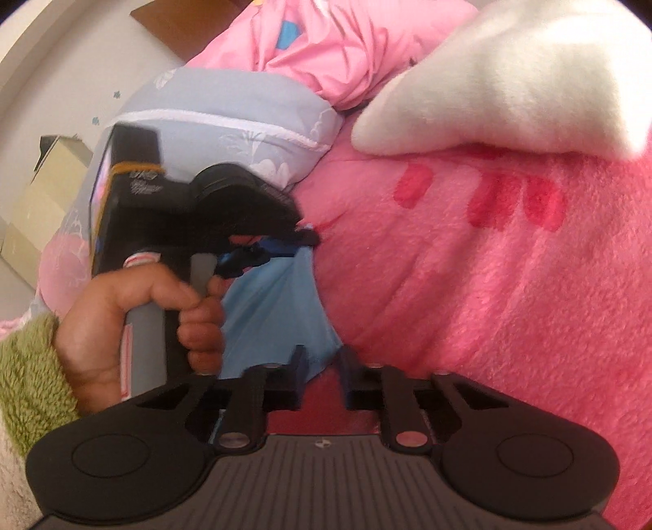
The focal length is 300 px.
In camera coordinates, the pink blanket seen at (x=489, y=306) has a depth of 108 mm.
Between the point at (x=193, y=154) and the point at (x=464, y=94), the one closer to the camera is the point at (x=464, y=94).
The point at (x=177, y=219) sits 142 mm from the camera.
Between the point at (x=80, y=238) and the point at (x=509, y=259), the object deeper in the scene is the point at (x=80, y=238).
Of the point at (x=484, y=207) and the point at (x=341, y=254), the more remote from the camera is the point at (x=341, y=254).
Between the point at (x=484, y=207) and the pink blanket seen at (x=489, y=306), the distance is 66 mm.
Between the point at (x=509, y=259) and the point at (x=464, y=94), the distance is 93 mm.
